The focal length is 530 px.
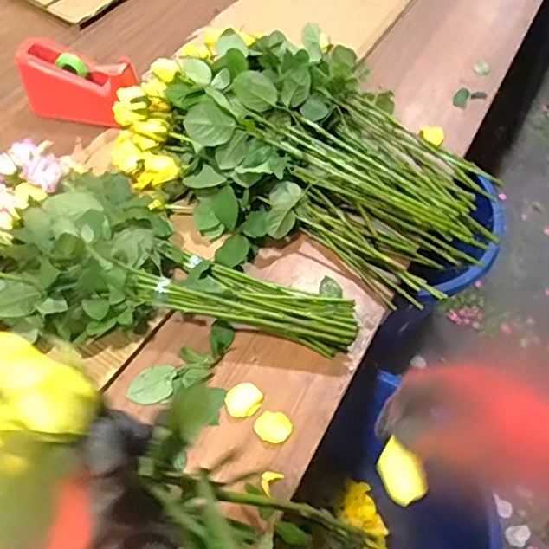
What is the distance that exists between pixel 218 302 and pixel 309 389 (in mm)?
162

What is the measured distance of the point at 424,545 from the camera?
120.3 centimetres

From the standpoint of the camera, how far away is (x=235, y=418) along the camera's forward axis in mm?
656

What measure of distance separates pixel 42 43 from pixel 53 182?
351mm

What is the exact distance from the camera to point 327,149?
796 millimetres

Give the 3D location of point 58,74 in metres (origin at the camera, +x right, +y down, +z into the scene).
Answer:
(-0.367, -0.341, 0.894)

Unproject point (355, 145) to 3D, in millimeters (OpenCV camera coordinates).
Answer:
(125, -200, 814)

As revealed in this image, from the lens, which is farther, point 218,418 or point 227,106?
point 227,106

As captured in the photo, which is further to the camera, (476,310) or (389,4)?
(476,310)

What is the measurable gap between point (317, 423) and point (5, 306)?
398 mm

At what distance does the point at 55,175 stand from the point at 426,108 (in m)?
0.704

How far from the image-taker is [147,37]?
3.788 ft

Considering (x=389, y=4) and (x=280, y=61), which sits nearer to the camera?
(x=280, y=61)

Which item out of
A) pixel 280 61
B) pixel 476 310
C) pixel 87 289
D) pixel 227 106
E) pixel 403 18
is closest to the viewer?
pixel 87 289

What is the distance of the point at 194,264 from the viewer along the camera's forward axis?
726 mm

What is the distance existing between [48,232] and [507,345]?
4.288ft

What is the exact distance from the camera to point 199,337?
709 millimetres

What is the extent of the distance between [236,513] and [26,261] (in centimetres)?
38.2

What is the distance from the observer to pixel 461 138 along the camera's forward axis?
97.4 cm

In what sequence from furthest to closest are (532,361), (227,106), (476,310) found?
(476,310) > (532,361) > (227,106)

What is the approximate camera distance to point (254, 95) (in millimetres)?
769

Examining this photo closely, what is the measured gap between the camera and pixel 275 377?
2.241ft

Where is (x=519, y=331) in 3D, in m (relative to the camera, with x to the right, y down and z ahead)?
(0.713, 0.165, 1.532)
